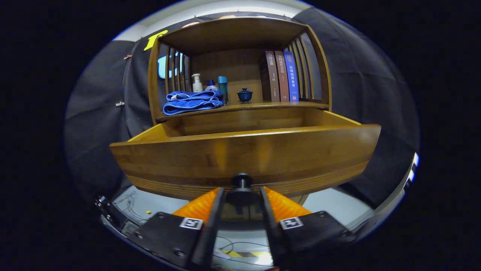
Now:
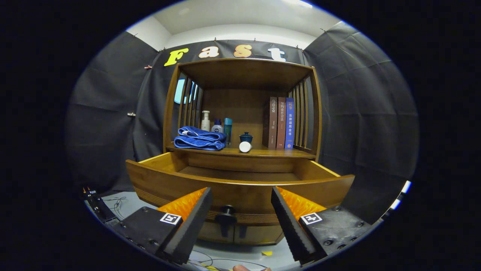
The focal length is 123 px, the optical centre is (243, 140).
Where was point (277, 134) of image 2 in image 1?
[279, 86]
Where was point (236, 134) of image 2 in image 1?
[233, 92]
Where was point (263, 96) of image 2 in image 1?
[257, 53]
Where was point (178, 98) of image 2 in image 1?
[162, 73]
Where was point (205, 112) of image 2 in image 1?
[195, 75]
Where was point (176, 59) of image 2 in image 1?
[156, 40]
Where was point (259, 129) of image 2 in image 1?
[257, 85]
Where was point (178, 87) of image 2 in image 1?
[161, 62]
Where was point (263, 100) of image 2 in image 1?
[258, 56]
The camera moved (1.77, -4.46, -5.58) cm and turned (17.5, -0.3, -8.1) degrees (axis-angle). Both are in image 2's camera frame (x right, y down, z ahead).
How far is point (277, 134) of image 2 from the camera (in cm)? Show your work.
Match in image 1: (279, 86)
Lens distortion: too large to triangulate
Depth by eye ≈ 55.1 cm
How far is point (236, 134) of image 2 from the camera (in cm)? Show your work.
Match in image 1: (233, 92)
Lens distortion: too large to triangulate
Depth by eye ≈ 72.3 cm
